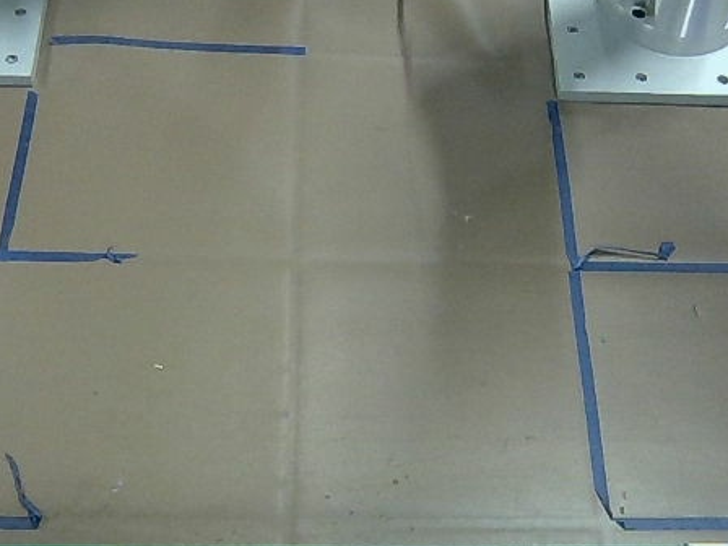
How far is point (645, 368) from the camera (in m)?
0.939
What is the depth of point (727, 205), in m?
1.030
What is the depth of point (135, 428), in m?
0.891
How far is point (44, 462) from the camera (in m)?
0.871
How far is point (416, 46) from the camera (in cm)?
110.3
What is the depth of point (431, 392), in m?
0.913
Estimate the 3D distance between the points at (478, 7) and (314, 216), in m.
0.299
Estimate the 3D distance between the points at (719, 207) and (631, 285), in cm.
12.5
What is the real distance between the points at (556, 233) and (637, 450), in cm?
21.5
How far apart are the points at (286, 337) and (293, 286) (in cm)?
4.6
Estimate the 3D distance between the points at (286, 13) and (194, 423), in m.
0.450
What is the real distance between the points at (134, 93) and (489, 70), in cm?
33.8
